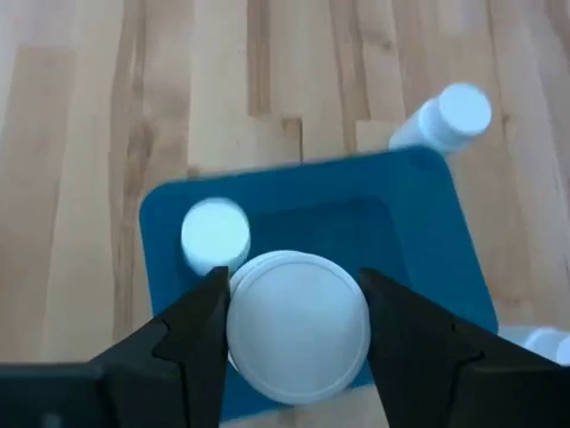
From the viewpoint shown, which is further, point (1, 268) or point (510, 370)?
point (1, 268)

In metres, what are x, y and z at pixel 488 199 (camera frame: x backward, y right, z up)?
(-0.321, 0.164, 0.012)

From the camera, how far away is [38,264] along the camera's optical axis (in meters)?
0.244

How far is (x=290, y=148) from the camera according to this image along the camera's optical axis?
0.299 m

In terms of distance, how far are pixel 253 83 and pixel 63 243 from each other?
0.606 feet

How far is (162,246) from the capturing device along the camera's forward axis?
0.661 feet

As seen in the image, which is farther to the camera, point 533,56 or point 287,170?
point 533,56

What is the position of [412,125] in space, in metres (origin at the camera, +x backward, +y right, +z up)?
(-0.278, 0.089, 0.062)

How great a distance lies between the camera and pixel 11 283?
238 millimetres

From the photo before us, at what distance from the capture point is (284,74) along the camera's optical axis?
1.032ft

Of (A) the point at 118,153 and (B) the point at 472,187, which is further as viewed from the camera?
(B) the point at 472,187

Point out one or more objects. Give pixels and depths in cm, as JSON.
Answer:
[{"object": "cap", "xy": [299, 321], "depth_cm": 9.0}, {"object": "basket", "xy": [353, 226], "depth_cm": 29.2}]

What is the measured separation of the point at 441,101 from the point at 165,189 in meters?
0.179

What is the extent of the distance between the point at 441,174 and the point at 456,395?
0.671 feet

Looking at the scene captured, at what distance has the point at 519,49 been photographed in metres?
0.366

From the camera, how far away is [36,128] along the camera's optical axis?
0.869 ft

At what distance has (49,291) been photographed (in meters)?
0.242

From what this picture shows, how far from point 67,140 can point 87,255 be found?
0.085 metres
